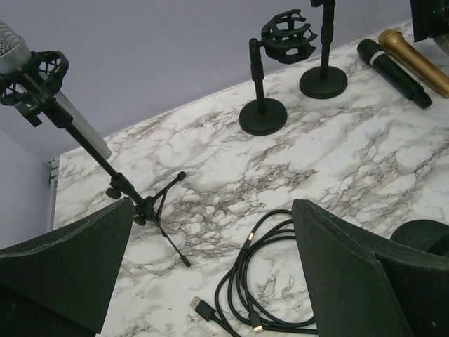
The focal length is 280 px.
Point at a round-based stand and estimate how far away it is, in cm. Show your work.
Location: (255, 123)
Edges: (239, 116), (287, 116)
Apparent span = 287 − 239 = 48 px
Physical span ≈ 10.7 cm
Depth = focal length × physical span ÷ apparent span = 280 × 10.7 ÷ 48 = 62.4 cm
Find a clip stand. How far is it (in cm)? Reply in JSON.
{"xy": [323, 82], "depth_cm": 64.1}
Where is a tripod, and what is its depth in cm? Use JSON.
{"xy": [35, 101], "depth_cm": 28.5}
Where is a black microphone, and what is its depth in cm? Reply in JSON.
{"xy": [370, 50], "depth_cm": 64.2}
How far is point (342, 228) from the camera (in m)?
0.099
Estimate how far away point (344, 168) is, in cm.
51.8
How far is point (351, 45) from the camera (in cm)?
72.8
